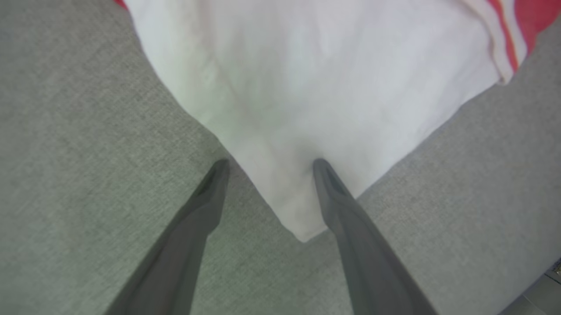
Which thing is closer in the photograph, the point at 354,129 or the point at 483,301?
the point at 354,129

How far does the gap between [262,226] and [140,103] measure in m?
0.08

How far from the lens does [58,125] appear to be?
0.09 m

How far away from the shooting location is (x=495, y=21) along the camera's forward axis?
0.09 m

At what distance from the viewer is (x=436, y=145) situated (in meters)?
0.10

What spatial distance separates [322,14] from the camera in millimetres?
87

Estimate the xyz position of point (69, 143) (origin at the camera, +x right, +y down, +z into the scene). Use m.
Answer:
(-0.093, -0.003, 0.092)

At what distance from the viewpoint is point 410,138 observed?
9.9 cm

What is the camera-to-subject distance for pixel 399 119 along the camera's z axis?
98 millimetres

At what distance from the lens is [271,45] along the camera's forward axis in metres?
0.09

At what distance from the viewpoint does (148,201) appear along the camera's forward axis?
0.10m

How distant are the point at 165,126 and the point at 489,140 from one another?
0.16 meters

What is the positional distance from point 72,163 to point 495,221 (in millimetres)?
222

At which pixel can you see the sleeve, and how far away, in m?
(307, 87), 0.093 m

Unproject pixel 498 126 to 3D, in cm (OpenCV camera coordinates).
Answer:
(11.3, -1.2, 10.3)

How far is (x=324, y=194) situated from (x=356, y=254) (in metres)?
0.03
